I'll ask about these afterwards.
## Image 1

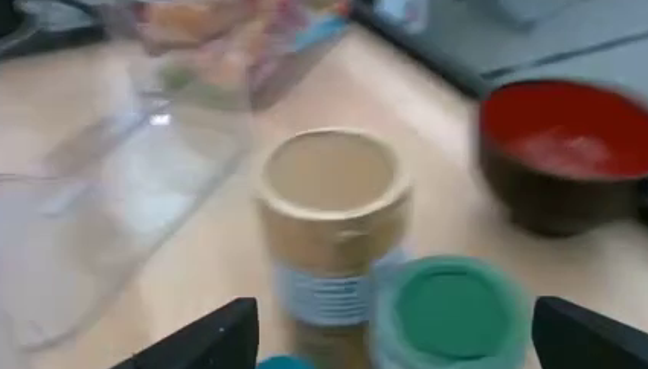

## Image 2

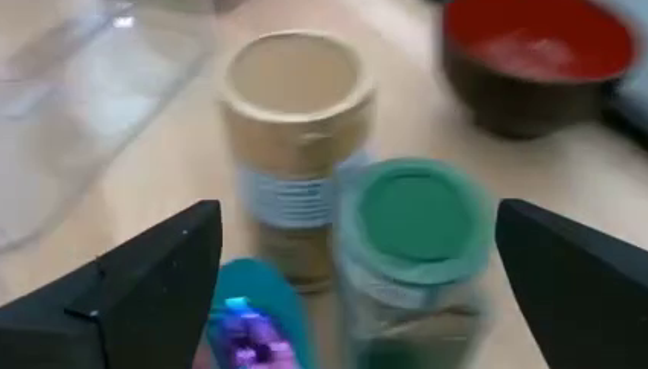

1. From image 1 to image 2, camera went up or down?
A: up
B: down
B
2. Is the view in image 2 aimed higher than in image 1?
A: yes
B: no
B
